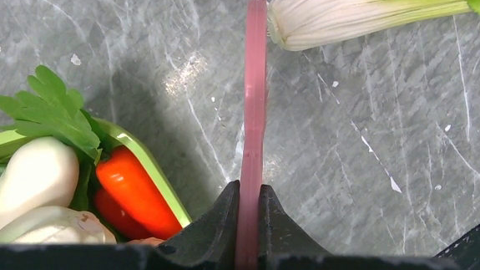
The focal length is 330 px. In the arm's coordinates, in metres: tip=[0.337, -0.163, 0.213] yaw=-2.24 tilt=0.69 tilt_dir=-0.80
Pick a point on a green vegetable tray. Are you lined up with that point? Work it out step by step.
Green vegetable tray: pixel (121, 135)
Spot straight below the gripper: (241, 131)
Error right in the image ≈ -0.097 m
Error up in the image ≈ 0.008 m
Image right, in the arm's axes = (cos(yaw), sin(yaw)) = (cos(-2.24), sin(-2.24)) = (-0.620, -0.784)
Image up, in the arm's axes = (-sin(yaw), cos(yaw)) = (0.784, -0.620)
Move = error right · image right + error up · image up = -0.097 · (-0.620, -0.784) + 0.008 · (0.784, -0.620) = (0.066, 0.071) m
New position = tip + move = (0.337, -0.163) + (0.066, 0.071) = (0.403, -0.092) m
Length of the move = √(0.066² + 0.071²) = 0.097 m
Lined up (within 0.02 m)? 0.097 ≥ 0.02, so no
